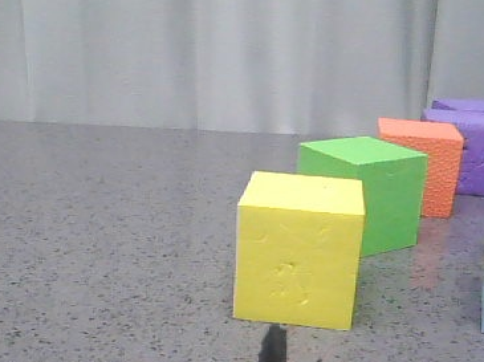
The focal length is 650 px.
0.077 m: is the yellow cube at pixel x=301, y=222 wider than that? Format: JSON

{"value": false}

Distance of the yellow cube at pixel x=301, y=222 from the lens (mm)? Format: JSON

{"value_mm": 306}

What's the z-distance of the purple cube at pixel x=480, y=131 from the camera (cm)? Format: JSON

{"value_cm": 53.0}

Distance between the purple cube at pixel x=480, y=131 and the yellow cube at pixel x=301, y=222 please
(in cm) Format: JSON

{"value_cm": 29.0}

